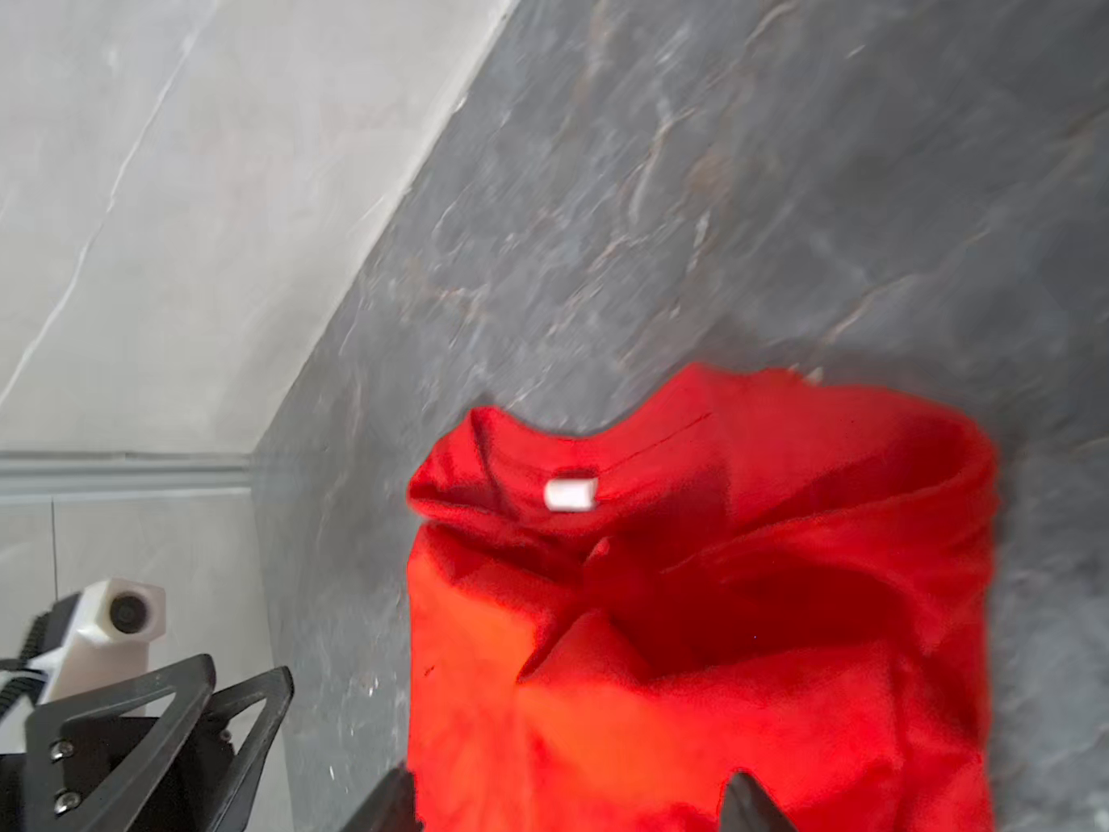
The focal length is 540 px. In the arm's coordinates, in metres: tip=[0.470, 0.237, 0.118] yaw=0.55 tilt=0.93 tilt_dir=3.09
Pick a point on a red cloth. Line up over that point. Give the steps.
Red cloth: at (745, 620)
Going straight down, the gripper lands at: (741, 702)
Offset right in the picture ~ -0.015 m
Offset up in the picture ~ 0.012 m
Picture right, in the arm's axes = (cos(yaw), sin(yaw)) = (cos(0.55), sin(0.55)) = (0.853, 0.523)
Picture up, in the arm's axes = (-sin(yaw), cos(yaw)) = (-0.523, 0.853)
Move = offset right * picture right + offset up * picture up = -0.015 * (0.853, 0.523) + 0.012 * (-0.523, 0.853) = (-0.019, 0.002) m
New position = tip + move = (0.470, 0.237) + (-0.019, 0.002) = (0.451, 0.239) m
Length of the move = sqrt((-0.019)**2 + 0.002**2) = 0.019 m
Lined up before moving (within 0.02 m)? 0.019 < 0.02, so yes
